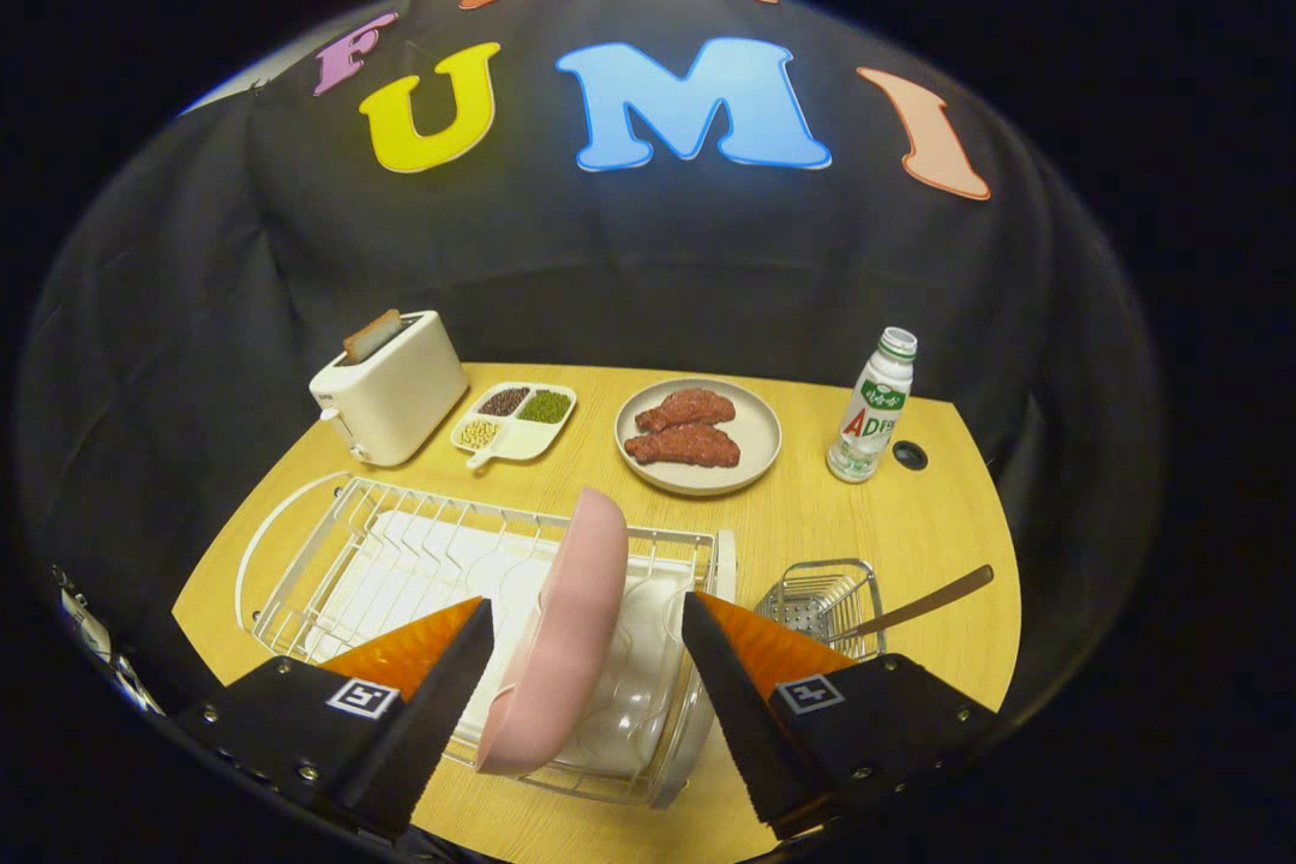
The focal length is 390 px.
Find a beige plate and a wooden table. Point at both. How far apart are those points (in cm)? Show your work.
Beige plate: pixel (738, 403), depth: about 49.6 cm
Wooden table: pixel (893, 529), depth: about 31.5 cm
Offset across the image: about 20.6 cm
Depth offset = 49.6 - 31.5 = 18.1 cm
Total distance = sqrt(offset across the image^2 + depth offset^2) = sqrt(20.6^2 + 18.1^2) = 27.4 cm
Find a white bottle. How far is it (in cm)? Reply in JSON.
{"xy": [871, 408], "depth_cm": 30.7}
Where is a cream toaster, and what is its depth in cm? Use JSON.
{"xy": [395, 390], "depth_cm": 46.5}
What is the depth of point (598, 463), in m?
0.462
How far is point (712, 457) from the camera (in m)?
0.422
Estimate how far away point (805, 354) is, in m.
0.531
